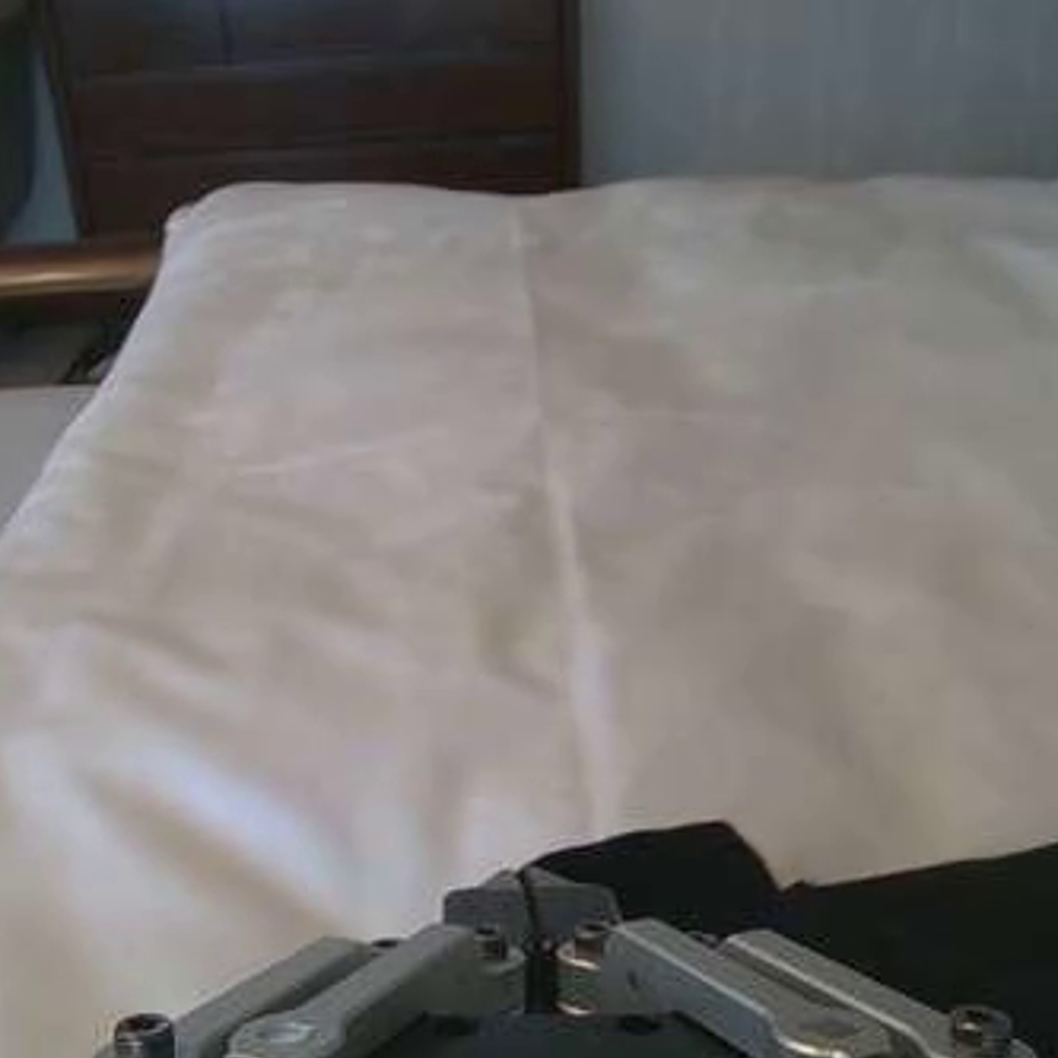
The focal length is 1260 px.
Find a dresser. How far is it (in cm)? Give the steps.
Pixel: (395, 55)
Endpoints: (54, 99), (576, 46)
Apparent size = √((576 − 54)² + (99 − 46)²) = 525 px
Real size ≈ 113.1 cm
Depth = focal length × real size / apparent size = 1260 × 113.1 / 525 = 271.4 cm
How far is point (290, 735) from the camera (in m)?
0.44
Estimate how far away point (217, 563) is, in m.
0.58
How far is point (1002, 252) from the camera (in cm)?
100.4
